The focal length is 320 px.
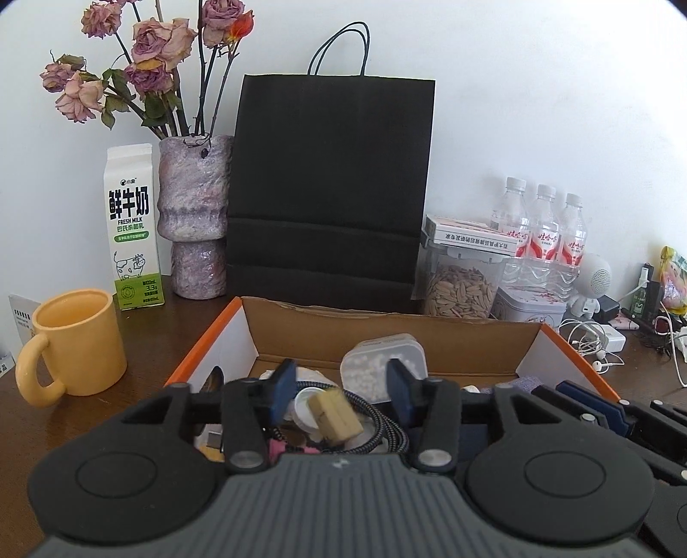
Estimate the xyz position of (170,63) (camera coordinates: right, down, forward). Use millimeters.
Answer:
(-202, -265, 270)

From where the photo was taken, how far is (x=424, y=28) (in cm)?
38.5

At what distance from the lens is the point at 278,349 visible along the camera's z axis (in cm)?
32.4

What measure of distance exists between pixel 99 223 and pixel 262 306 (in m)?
0.527

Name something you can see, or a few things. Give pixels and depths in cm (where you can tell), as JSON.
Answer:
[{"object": "braided cable", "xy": [387, 429]}, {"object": "milk carton", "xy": [133, 228], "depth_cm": 36.8}, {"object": "black paper bag", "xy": [331, 185], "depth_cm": 38.7}, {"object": "open cardboard box", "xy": [387, 320], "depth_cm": 30.5}, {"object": "tan block", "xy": [335, 414], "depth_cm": 16.6}]

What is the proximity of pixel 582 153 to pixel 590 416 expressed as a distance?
1.803 feet

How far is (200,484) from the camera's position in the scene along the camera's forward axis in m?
0.048

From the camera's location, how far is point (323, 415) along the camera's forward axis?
167 millimetres

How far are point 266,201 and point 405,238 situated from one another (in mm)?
185

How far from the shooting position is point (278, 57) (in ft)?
1.375

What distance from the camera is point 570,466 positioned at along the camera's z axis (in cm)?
4.6

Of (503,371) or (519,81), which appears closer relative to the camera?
(503,371)

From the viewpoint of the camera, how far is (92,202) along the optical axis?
0.523m

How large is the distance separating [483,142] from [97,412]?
0.617 m

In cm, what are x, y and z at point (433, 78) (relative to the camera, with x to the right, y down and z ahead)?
(14.6, -33.2, 41.7)

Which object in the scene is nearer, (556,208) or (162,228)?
(162,228)

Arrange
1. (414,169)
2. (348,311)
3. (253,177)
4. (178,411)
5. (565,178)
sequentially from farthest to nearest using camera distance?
1. (565,178)
2. (253,177)
3. (414,169)
4. (348,311)
5. (178,411)

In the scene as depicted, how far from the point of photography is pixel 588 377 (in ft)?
0.702
